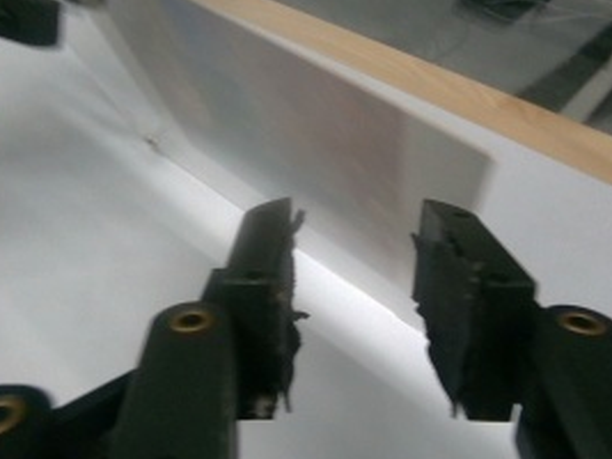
From the camera's point of view, is the spot at pixel column 457, row 14 or the spot at pixel column 195, row 267 farther away?
Options: the spot at pixel column 195, row 267 | the spot at pixel column 457, row 14
Answer: the spot at pixel column 457, row 14
Taking depth into account, what's the distance between the spot at pixel column 195, row 267 and the spot at pixel column 136, row 187?
Options: 18 mm | 40 mm | 85 mm | 9 mm
Answer: 85 mm
camera to the spot at pixel column 308, row 384 distance pls
Options: 250 mm | 495 mm
Answer: 250 mm
